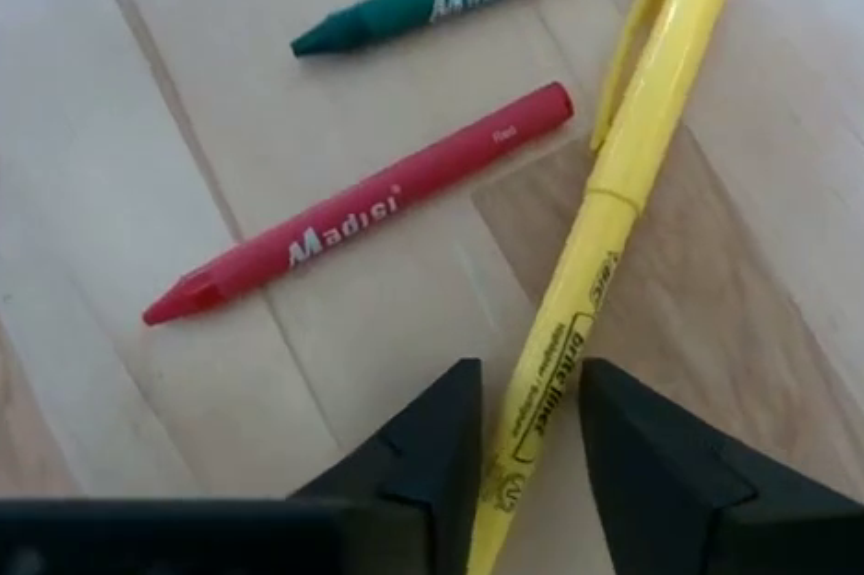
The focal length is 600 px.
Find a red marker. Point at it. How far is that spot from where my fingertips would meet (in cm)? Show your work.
Where the fingertips would meet: pixel (536, 391), depth ≈ 11.0 cm
Red marker: pixel (463, 153), depth ≈ 9.5 cm
Forward = object depth - fingertip depth = 9.5 - 11.0 = -1.5 cm
Right of the fingertips ≈ -1.3 cm
Down from the fingertips ≈ -4.0 cm
Distance = sqrt(forward^2 + right^2 + down^2) = sqrt((-1.5)^2 + (-1.3)^2 + (-4.0)^2) = 4.5 cm
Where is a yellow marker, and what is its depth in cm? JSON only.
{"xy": [675, 52], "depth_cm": 9.6}
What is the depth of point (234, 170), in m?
0.092
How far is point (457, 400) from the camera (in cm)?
8.5
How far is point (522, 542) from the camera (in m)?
0.093
